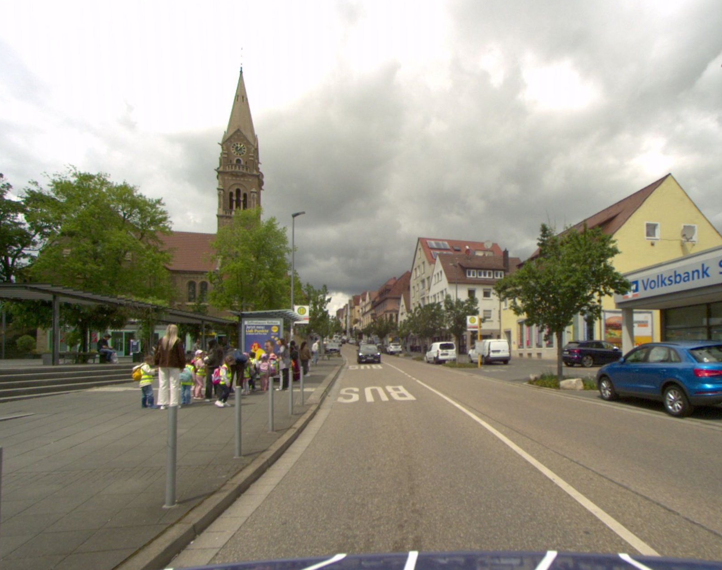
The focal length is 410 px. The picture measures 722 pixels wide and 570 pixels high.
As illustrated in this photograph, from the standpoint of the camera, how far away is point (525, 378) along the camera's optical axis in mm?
18160

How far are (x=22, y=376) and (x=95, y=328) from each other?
10156mm

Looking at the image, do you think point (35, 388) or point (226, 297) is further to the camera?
point (226, 297)

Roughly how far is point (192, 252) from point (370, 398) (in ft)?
215

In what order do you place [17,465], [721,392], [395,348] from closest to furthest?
[17,465] < [721,392] < [395,348]

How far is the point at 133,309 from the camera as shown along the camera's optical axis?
734 inches

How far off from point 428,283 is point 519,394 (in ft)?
156

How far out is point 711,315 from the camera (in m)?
14.7

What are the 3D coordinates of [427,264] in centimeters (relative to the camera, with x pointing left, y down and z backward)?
(-1024, -287, -6031)

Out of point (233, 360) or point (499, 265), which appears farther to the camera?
point (499, 265)

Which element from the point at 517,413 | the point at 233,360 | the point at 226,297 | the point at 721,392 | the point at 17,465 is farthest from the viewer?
the point at 226,297

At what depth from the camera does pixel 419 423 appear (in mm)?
8379

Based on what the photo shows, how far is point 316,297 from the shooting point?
26.3 meters

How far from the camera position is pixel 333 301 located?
1068 inches

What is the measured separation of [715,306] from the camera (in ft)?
47.8

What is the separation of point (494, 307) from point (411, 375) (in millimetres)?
31716

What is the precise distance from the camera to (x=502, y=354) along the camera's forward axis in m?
27.0

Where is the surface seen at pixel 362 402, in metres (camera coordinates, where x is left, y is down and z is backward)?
(-0.14, 3.51, -12.00)

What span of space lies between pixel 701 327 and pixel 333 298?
2003 centimetres

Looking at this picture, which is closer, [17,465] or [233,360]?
[17,465]

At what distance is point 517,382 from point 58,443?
611 inches

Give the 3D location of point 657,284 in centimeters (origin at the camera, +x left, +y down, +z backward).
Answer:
(-1178, -10, -1493)

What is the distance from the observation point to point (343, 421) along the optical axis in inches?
354
